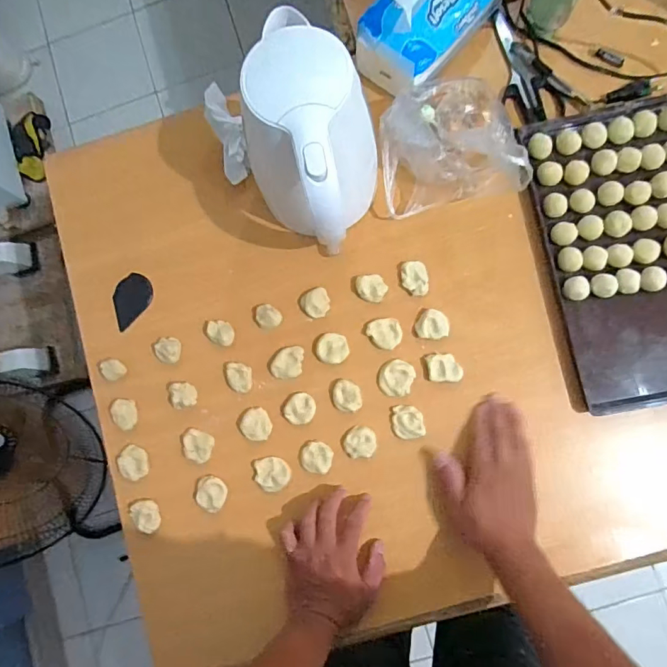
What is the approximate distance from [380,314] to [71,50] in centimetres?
178.5

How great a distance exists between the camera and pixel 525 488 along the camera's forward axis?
53.5cm

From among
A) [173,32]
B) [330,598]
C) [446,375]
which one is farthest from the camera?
[173,32]

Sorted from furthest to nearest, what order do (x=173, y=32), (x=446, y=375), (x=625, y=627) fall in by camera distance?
1. (x=173, y=32)
2. (x=625, y=627)
3. (x=446, y=375)

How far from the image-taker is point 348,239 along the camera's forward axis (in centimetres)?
62.6

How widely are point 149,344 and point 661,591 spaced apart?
135.6 centimetres

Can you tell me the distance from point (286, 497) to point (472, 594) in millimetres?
252

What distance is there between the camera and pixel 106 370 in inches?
24.48

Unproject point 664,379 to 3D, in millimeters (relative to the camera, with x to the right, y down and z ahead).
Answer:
(404, 57, 583)

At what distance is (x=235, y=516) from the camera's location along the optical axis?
59.3cm

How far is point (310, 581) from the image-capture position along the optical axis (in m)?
0.510

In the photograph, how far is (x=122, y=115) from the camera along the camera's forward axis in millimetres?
1603

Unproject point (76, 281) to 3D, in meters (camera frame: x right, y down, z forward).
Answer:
(-0.353, -0.071, 0.649)

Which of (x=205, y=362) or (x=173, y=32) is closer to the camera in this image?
(x=205, y=362)

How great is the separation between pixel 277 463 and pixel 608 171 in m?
0.558

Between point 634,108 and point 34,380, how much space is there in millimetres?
1544

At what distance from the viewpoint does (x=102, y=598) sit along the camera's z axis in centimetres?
135.7

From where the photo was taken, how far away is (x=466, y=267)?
0.616 m

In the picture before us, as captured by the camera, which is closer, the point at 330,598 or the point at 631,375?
the point at 330,598

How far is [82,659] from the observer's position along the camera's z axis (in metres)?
1.286

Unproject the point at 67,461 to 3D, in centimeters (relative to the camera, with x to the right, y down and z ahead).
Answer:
(-84.5, 40.8, 148.3)

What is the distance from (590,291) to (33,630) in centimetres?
158.3
